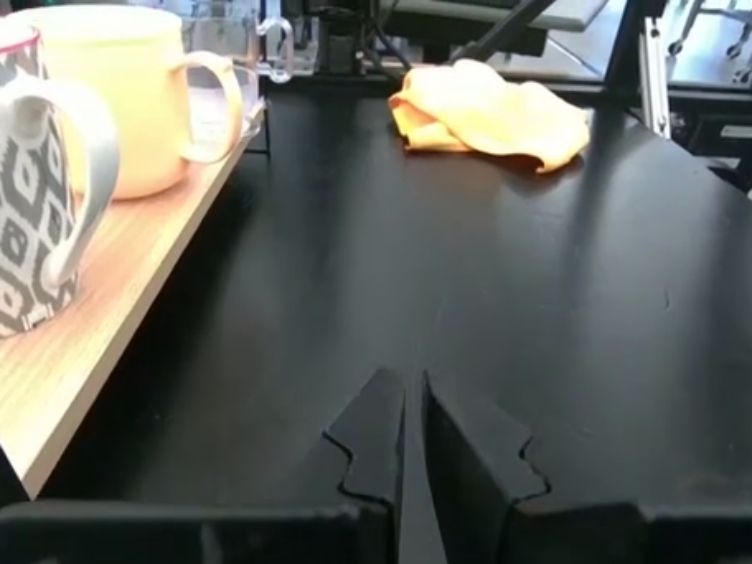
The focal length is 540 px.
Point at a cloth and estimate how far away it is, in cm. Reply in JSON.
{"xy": [464, 109], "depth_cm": 53.9}
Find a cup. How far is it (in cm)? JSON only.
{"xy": [112, 43], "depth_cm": 24.1}
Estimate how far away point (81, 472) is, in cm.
21.6
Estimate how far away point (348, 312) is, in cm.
31.2
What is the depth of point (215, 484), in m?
0.21
